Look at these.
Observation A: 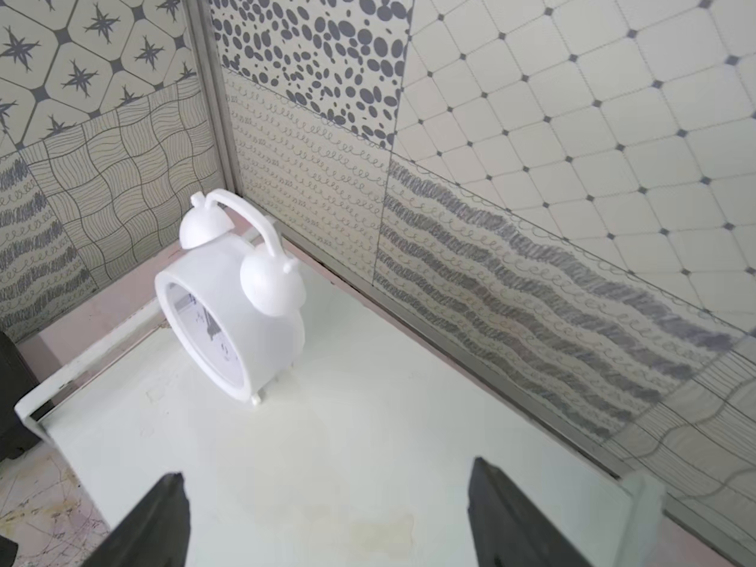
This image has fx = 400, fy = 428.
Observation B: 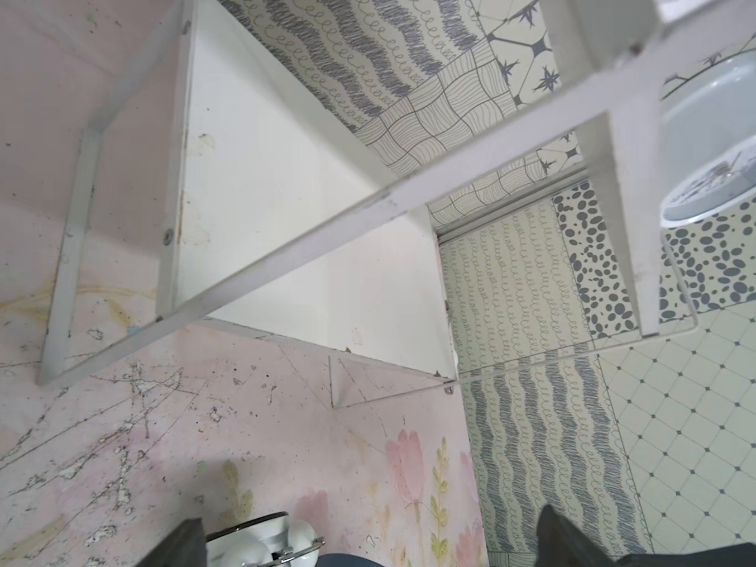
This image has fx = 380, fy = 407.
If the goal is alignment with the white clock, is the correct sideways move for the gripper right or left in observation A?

left

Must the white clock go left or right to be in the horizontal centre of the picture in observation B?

left

